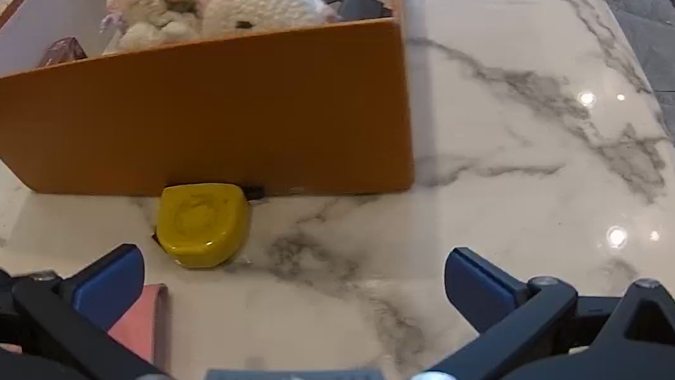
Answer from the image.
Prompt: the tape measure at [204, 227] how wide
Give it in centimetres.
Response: 5.6 centimetres.

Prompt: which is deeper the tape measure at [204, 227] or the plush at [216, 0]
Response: The tape measure.

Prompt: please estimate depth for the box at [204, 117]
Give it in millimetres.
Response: 235 millimetres.

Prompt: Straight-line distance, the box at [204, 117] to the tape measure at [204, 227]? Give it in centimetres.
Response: 6.3 centimetres.

